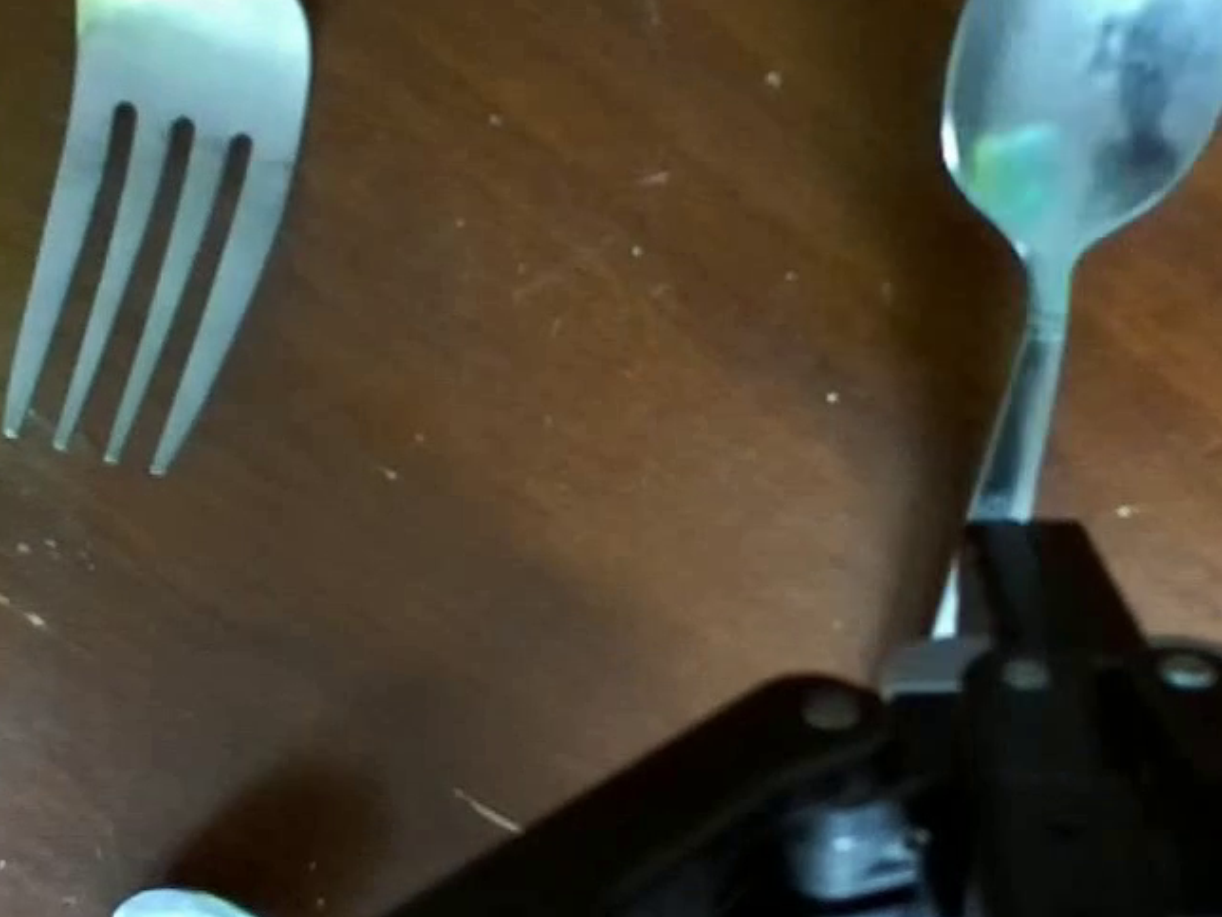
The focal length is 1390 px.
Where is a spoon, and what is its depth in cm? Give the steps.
Location: (1110, 10)
Endpoints: (945, 85), (1188, 166)
Size in pixels = sqrt((1188 - 945)^2 + (166 - 85)^2) = 256 px
True size ≈ 2.9 cm
Depth = focal length * true size / size in pixels = 1390 * 2.9 / 256 = 15.7 cm
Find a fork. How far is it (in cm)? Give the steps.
Location: (190, 16)
Endpoints: (73, 101), (298, 138)
Size in pixels = sqrt((298 - 73)^2 + (138 - 101)^2) = 228 px
True size ≈ 2.7 cm
Depth = focal length * true size / size in pixels = 1390 * 2.7 / 228 = 16.5 cm
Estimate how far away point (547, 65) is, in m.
0.164
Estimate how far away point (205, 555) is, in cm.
19.3
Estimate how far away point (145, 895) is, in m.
0.207
